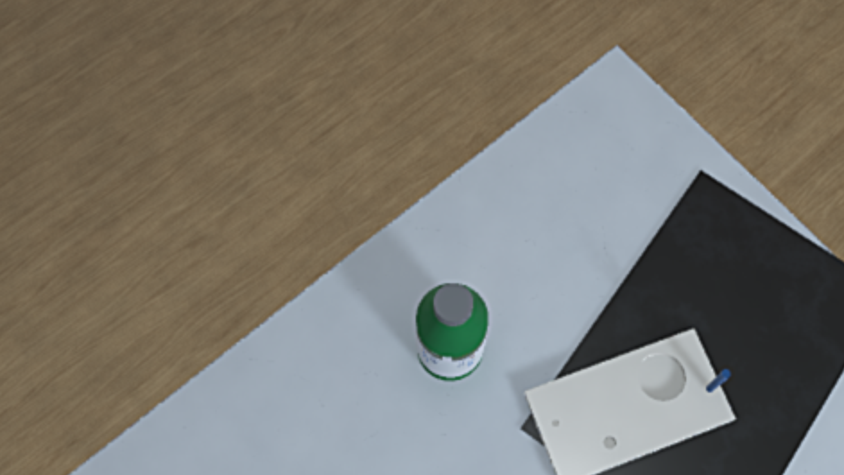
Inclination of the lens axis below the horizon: 70 deg
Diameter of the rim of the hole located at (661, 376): 1.7 inches
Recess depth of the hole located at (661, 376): 0.3 inches
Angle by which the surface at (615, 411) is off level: 0 deg
